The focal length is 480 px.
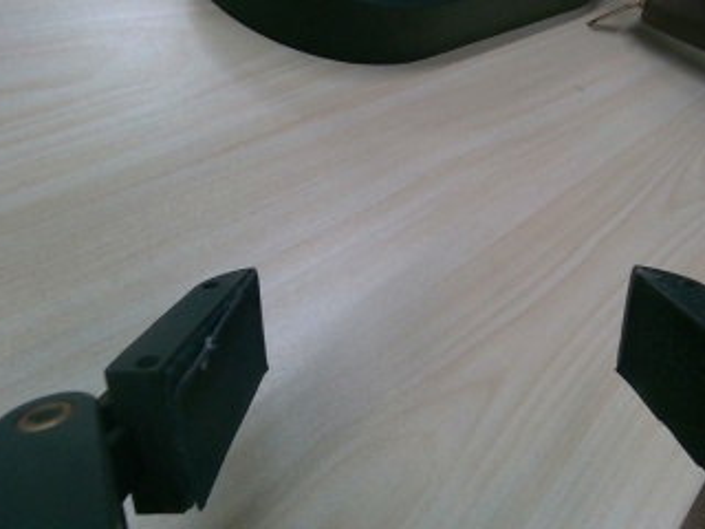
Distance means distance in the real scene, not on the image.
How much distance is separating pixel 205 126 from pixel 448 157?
0.096 m

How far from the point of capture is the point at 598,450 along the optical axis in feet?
0.486

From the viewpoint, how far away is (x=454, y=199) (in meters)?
0.189

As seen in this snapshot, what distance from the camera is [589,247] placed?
192 millimetres

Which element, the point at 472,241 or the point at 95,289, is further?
the point at 472,241

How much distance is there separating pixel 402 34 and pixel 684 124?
0.584 feet

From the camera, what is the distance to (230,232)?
0.160 meters

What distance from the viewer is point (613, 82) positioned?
262 millimetres

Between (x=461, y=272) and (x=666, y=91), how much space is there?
210mm

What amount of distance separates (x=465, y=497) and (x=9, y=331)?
130mm

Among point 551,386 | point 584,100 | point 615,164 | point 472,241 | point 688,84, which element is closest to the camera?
point 551,386

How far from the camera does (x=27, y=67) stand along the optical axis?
17.5cm

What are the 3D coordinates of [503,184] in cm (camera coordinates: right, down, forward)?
(6.5, -3.4, 20.0)

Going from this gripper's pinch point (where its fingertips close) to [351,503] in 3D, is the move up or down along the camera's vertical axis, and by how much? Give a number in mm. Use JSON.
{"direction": "down", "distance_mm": 56}

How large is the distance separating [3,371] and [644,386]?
0.484 feet

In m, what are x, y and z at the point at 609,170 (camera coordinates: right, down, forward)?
(0.125, -0.046, 0.221)

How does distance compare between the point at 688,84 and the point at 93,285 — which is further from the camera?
the point at 688,84

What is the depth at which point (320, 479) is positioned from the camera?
12.8cm

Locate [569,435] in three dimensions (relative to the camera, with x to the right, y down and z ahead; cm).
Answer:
(7.0, 5.5, 14.9)

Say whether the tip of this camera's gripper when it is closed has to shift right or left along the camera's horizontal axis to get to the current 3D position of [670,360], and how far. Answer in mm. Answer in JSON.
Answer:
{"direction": "right", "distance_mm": 34}

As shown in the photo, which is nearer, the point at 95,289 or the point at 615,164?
the point at 95,289

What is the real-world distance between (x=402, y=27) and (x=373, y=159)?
6.4cm

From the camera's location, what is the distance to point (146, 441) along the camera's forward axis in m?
0.069

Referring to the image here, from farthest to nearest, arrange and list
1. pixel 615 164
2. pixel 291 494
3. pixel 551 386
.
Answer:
pixel 615 164 → pixel 551 386 → pixel 291 494

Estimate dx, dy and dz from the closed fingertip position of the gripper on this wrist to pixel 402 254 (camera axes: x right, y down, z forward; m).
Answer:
(-0.002, -0.011, 0.058)

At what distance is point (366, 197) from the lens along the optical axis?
180mm

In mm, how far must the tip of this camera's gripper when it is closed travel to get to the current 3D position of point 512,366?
62
